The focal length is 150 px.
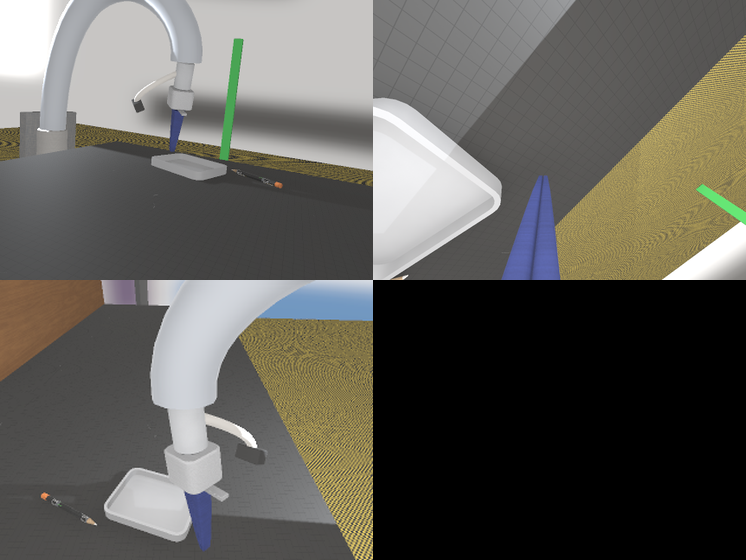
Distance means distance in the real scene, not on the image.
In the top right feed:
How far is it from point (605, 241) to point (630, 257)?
2.600 ft

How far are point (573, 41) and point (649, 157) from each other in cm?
137.0

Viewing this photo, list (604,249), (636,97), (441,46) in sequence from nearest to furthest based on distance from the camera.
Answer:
1. (441,46)
2. (636,97)
3. (604,249)

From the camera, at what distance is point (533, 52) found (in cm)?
10.6

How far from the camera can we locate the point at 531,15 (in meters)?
0.10

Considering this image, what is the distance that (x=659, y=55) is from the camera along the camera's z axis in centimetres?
13.3

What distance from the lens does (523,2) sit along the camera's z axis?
9.2 cm

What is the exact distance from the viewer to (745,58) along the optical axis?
105.0 centimetres

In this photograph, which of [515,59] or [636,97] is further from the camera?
[636,97]

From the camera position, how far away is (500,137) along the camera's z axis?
12.7 centimetres

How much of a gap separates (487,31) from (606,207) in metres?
1.57

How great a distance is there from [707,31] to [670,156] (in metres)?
1.47

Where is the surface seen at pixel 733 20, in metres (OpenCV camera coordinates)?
(0.155, -0.107, 0.137)

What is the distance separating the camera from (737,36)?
14.6 centimetres

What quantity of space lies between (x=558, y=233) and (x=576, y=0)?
5.213ft

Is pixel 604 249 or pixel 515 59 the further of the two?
pixel 604 249

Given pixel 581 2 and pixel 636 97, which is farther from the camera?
pixel 636 97

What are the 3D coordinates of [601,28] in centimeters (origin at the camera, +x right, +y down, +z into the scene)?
(3.0, -8.1, 11.1)

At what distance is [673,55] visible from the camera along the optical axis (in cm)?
13.7

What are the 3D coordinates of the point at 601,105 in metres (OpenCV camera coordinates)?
(0.038, -0.031, 0.139)

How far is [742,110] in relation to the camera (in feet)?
4.28

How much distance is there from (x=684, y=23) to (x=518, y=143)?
0.560 feet

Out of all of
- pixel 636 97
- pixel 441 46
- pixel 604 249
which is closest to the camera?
pixel 441 46
